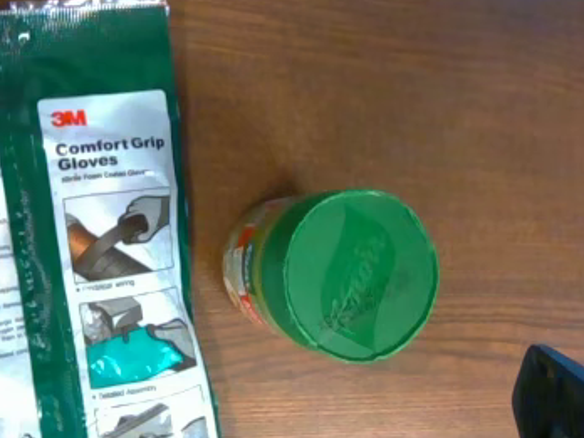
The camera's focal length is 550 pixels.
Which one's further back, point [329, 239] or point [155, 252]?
point [155, 252]
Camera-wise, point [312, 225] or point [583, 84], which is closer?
point [312, 225]
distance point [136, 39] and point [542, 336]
around 29.0 cm
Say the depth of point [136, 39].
around 25.0 cm
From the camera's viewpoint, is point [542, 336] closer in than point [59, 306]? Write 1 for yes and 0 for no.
0
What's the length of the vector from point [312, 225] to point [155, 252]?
around 8.2 cm
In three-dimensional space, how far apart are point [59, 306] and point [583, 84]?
around 34.5 cm
